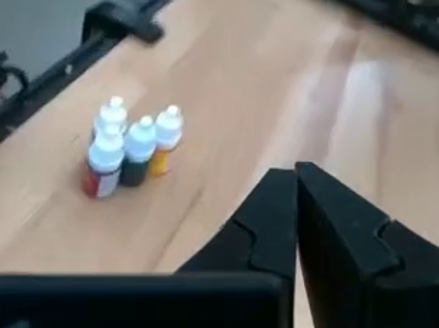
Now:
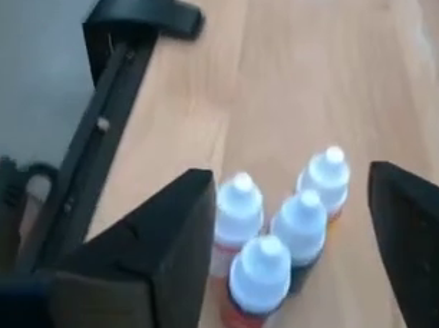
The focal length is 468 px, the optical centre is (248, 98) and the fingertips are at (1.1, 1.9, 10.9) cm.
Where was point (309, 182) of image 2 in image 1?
[156, 121]
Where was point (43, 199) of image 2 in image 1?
[13, 93]
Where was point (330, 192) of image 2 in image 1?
[163, 130]
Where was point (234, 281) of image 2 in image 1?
[91, 150]
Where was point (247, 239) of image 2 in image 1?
[108, 134]
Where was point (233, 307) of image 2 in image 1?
[87, 167]
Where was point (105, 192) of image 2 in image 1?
[49, 104]
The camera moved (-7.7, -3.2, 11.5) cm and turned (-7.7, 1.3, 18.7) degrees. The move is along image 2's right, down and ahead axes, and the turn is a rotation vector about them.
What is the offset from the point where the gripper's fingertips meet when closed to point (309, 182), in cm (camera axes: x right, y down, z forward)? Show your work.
In image 1: (156, 121)
Lens distortion: small
With the camera's turn undone = (156, 121) rotated by (7.7, -1.3, -18.7) degrees = (147, 89)
Disparity in x = 147 - 309 = -162 px
Pixels from centre = 147 - 248 = -101 px
Depth = (focal length * move right - pixels from centre * move ahead) / disparity = (468 * (-7.7) - (-101) * 11.5) / (-162) = (-3603.6 - (-1161.5)) / (-162) = -2442.1 / (-162) = 15.1 cm
Right of the camera = (x - centre x) * depth / focal length = (309 - 248) * 15.1 / 468 = 2.0 cm
Down from the camera = (y - centre y) * depth / focal length = (182 - 98) * 15.1 / 468 = 2.7 cm
From the fingertips = (right, down, depth) - fingertips = (2.0, 2.7, 15.1) - (1.1, 1.9, 10.9) = (0.9, 0.8, 4.2) cm
Is that point where the fingertips would close? no
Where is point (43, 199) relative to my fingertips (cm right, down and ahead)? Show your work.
In image 1: (13, 93)
Lens distortion: small
With the camera's turn undone = (13, 93) rotated by (7.7, -1.3, -18.7) degrees = (1, 109)
Disparity in y = 109 - 199 = -90 px
Pixels from centre = 109 - 98 = 11 px
Depth = (focal length * move down - pixels from centre * move ahead) / disparity = (468 * (-3.2) - 11 * 11.5) / (-90) = (-1497.6 - 126.5) / (-90) = -1624.1 / (-90) = 18.0 cm
Right of the camera = (x - centre x) * depth / focal length = (43 - 248) * 18.0 / 468 = -7.9 cm
Down from the camera = (y - centre y) * depth / focal length = (199 - 98) * 18.0 / 468 = 3.9 cm
From the fingertips = (right, down, depth) - fingertips = (-7.9, 3.9, 18.0) - (1.1, 1.9, 10.9) = (-9.0, 2.0, 7.1) cm
Is that point where the fingertips would close? no
